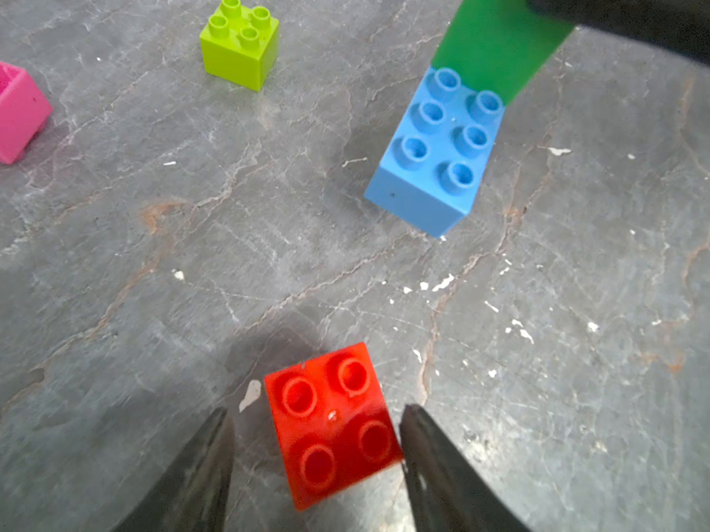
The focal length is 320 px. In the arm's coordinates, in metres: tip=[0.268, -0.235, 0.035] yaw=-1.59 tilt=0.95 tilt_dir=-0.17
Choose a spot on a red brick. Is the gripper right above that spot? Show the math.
Red brick: at (331, 423)
Where the gripper would land: (316, 432)
Error right in the picture ~ 0.002 m
Error up in the picture ~ 0.002 m
Picture right, in the arm's axes = (cos(yaw), sin(yaw)) = (cos(-1.59), sin(-1.59)) = (-0.019, -1.000)
Picture up, in the arm's axes = (-sin(yaw), cos(yaw)) = (1.000, -0.019)
Move = error right * picture right + error up * picture up = 0.002 * (-0.019, -1.000) + 0.002 * (1.000, -0.019) = (0.002, -0.002) m
New position = tip + move = (0.268, -0.235) + (0.002, -0.002) = (0.270, -0.237) m
Distance to move = sqrt(0.002**2 + (-0.002)**2) = 0.003 m
Lined up (within 0.02 m)? 0.003 < 0.02, so yes
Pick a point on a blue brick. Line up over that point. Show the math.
Blue brick: at (430, 164)
Where the gripper would land: (316, 432)
Error right in the picture ~ 0.032 m
Error up in the picture ~ 0.073 m
Picture right, in the arm's axes = (cos(yaw), sin(yaw)) = (cos(-1.59), sin(-1.59)) = (-0.019, -1.000)
Picture up, in the arm's axes = (-sin(yaw), cos(yaw)) = (1.000, -0.019)
Move = error right * picture right + error up * picture up = 0.032 * (-0.019, -1.000) + 0.073 * (1.000, -0.019) = (0.072, -0.033) m
New position = tip + move = (0.268, -0.235) + (0.072, -0.033) = (0.340, -0.268) m
Distance to move = sqrt(0.072**2 + (-0.033)**2) = 0.079 m
Lined up before the move (within 0.02 m)? 0.079 >= 0.02, so no
